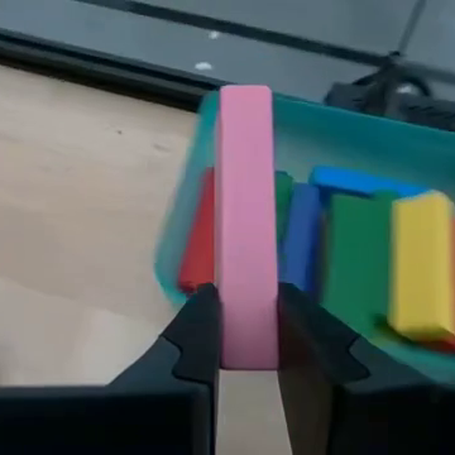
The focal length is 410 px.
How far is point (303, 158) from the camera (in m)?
0.259
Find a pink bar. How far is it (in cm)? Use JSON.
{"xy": [247, 206], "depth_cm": 10.5}
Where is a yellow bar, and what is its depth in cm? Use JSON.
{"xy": [424, 309], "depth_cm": 18.8}
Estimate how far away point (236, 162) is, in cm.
10.9
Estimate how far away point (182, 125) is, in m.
0.300
